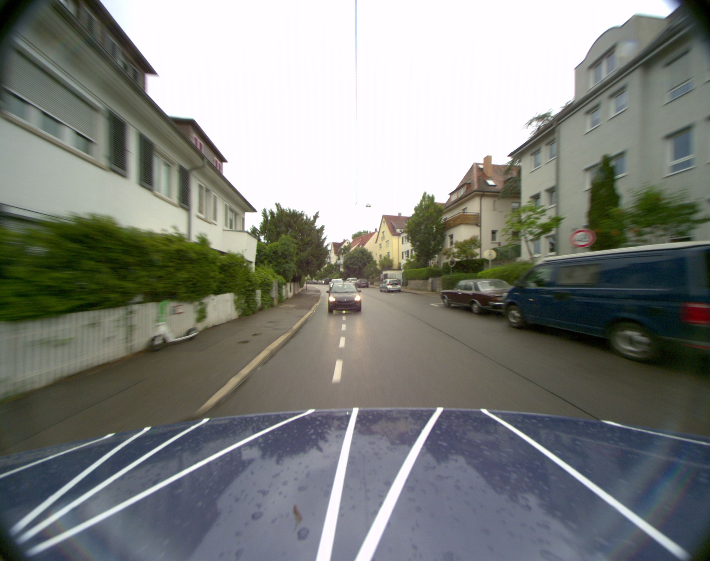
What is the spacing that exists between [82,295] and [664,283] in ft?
31.2

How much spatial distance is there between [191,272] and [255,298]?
4.40 meters

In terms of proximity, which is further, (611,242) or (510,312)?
(611,242)

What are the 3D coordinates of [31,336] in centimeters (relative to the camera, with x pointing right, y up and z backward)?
(-446, -73, -342)

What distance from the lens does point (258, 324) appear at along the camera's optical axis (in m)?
9.16

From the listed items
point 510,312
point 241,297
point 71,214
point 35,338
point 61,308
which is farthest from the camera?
point 241,297

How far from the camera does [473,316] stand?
1033 centimetres

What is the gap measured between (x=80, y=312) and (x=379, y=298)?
17.0 m

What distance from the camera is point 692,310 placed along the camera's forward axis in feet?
11.8

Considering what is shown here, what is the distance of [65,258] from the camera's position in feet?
12.3

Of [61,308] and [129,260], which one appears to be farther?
[129,260]

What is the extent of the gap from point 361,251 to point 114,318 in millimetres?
56148

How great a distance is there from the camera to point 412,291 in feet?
83.8

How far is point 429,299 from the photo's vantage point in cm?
1784

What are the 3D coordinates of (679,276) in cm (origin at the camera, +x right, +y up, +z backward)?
(485, 10, -374)

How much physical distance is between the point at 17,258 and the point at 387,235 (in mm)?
58109

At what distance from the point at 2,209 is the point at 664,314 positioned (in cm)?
1093

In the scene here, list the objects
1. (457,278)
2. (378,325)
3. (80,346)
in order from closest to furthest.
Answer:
(80,346) < (378,325) < (457,278)

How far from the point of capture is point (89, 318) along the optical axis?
4.13m

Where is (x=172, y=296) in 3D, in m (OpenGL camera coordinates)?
(-4.41, -0.31, -5.99)

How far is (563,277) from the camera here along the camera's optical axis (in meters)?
5.76

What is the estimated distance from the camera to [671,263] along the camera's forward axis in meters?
3.88

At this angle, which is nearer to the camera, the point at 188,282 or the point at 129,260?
the point at 129,260
